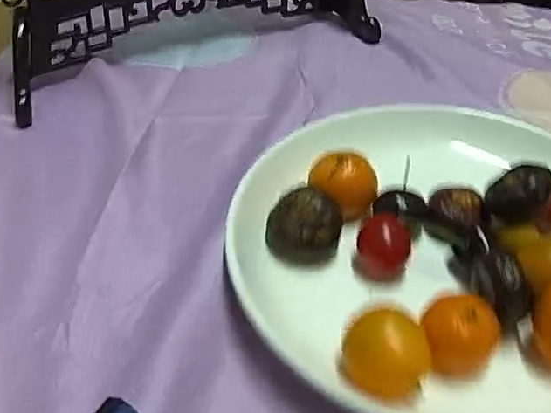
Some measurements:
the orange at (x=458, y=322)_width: 3 cm.
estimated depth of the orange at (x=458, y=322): 23 cm.
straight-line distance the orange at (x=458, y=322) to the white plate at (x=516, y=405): 5 cm.
